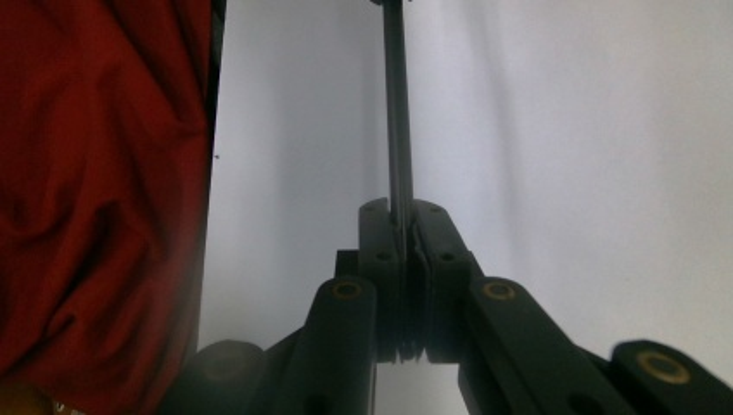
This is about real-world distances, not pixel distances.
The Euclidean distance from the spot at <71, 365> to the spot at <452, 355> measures 27.2 cm.
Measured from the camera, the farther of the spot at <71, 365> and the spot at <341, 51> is the spot at <71, 365>.
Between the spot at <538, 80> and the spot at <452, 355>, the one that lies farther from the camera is the spot at <538, 80>.
